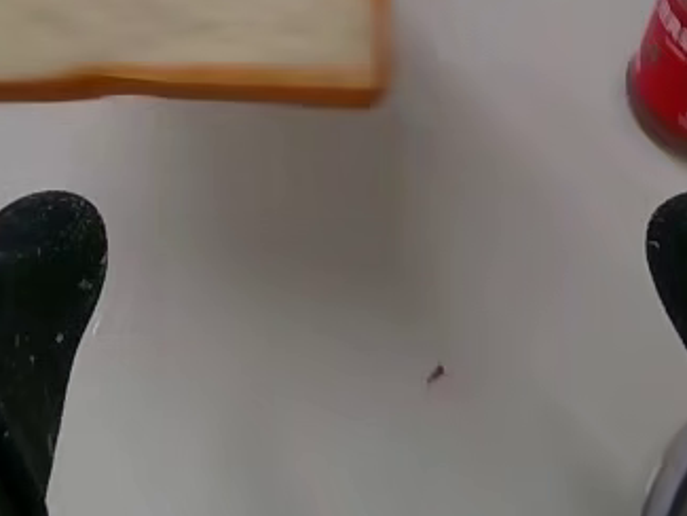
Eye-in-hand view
Comparing the spot at pixel (533, 445) and the spot at pixel (487, 191), the smaller distance from the camera belongs to the spot at pixel (533, 445).
The camera is separated from the spot at pixel (49, 62) by 14.6cm.
Along the camera's viewing axis, the spot at pixel (201, 436) is 22.6cm out.
In camera coordinates, the spot at pixel (556, 508) has a depth of 22.4cm.
